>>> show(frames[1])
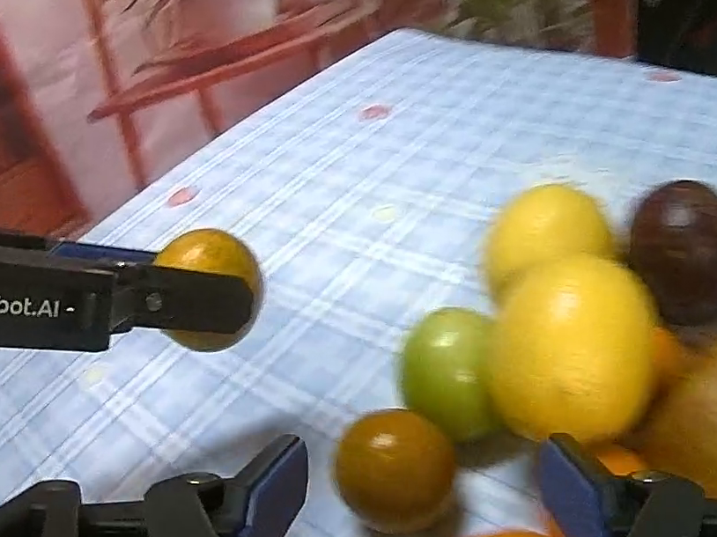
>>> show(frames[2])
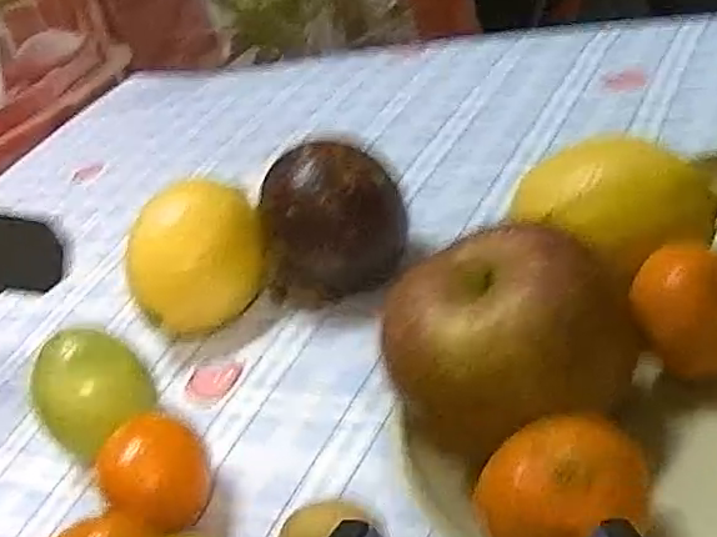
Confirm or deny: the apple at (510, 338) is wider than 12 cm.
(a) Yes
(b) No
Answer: b
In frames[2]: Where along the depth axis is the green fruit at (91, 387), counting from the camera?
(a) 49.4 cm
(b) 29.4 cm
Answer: b
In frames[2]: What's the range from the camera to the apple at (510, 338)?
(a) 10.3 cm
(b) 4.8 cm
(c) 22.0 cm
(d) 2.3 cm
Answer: c
